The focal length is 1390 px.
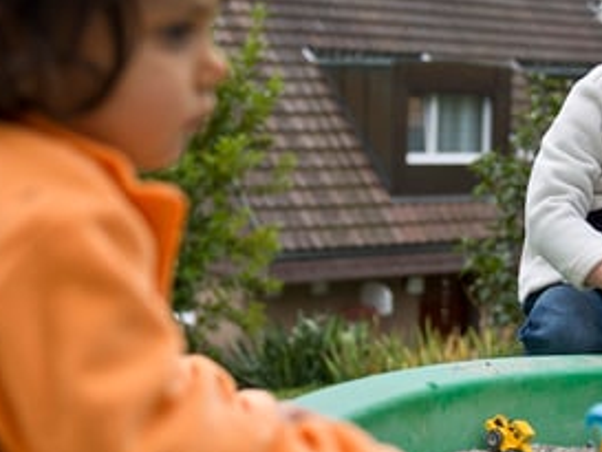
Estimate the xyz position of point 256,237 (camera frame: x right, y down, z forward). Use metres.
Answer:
(-0.25, 0.06, 7.93)

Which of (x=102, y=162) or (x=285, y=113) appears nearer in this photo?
(x=102, y=162)

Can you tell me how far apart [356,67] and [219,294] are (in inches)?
176

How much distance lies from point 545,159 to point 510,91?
1007cm

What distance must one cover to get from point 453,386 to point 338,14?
35.5 feet

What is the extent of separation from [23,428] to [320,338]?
598 centimetres

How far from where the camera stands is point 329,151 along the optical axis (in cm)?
1188

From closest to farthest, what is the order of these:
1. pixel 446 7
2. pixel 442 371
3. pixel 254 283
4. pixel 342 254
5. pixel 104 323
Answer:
pixel 104 323 → pixel 442 371 → pixel 254 283 → pixel 342 254 → pixel 446 7

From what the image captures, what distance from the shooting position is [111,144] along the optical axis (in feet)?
3.56

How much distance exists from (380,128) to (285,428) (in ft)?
36.1

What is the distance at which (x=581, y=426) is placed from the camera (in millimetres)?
2482

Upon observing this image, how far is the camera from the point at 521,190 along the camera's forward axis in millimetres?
7496

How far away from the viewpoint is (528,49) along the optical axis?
13836 mm

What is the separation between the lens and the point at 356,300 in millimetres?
11872

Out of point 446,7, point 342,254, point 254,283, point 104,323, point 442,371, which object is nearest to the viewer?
point 104,323

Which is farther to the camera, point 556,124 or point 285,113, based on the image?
point 285,113

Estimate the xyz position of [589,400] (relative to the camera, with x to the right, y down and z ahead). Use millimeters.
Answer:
(516, 312, 2473)

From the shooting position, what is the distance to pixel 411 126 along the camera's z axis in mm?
12181

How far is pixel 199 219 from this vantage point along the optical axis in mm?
7653

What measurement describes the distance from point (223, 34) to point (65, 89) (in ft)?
35.4

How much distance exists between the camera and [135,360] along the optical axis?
3.22 ft

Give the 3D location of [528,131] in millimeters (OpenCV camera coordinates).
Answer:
(1212, -506, 7369)

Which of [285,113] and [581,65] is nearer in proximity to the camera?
[285,113]
